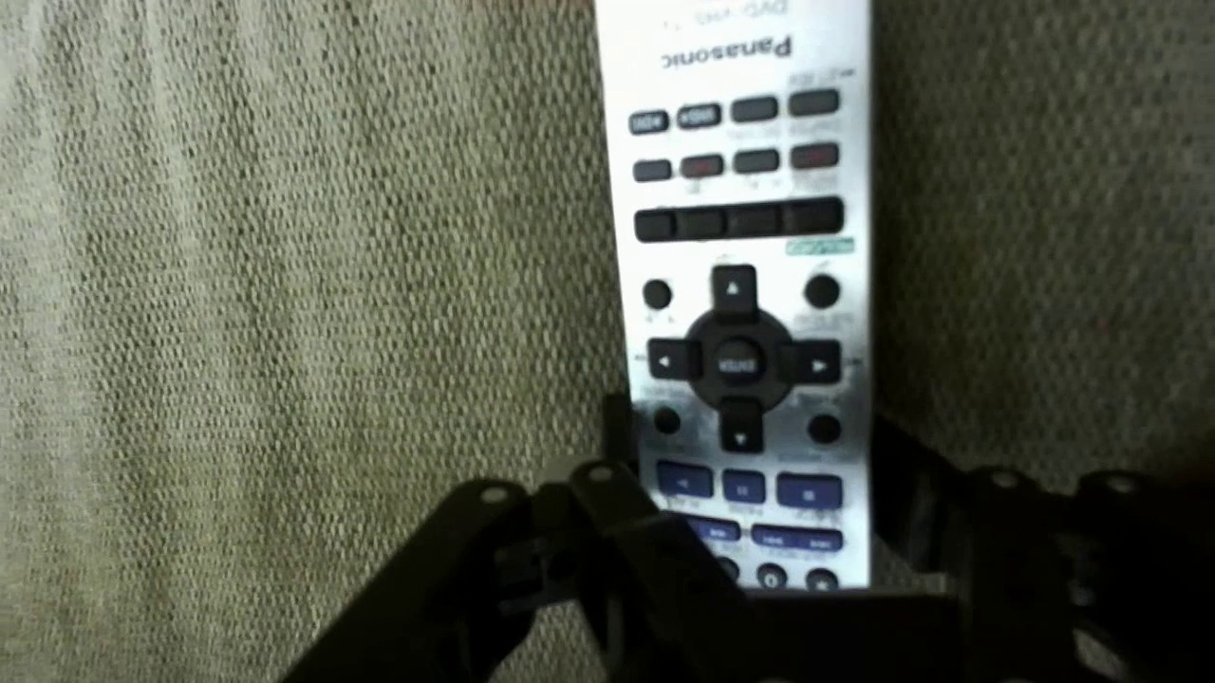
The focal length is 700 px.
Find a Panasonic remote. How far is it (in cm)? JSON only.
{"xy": [741, 295], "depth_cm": 13.7}
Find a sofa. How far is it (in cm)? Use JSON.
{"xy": [331, 304], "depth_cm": 18.8}
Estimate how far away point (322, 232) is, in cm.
18.5
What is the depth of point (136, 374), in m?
0.212
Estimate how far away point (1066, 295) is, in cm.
14.1
